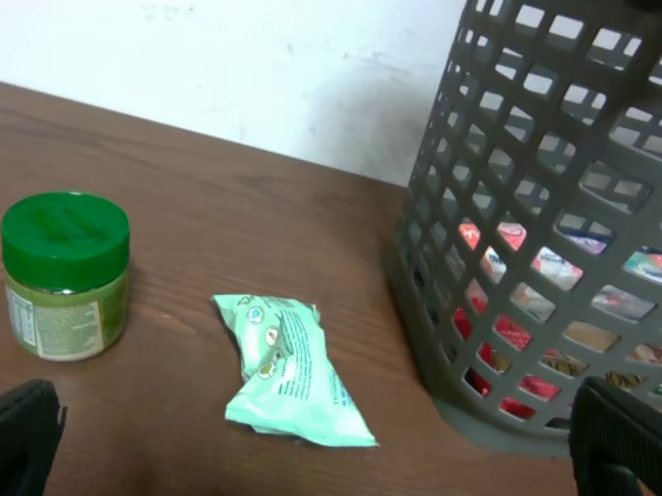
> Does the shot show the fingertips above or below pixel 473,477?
Above
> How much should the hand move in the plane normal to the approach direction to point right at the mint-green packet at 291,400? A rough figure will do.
Right 0.01 m, down 0.11 m
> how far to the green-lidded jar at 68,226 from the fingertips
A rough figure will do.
0.19 m
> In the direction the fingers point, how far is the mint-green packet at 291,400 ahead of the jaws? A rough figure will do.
0.11 m
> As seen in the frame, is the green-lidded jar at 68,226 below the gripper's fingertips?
No
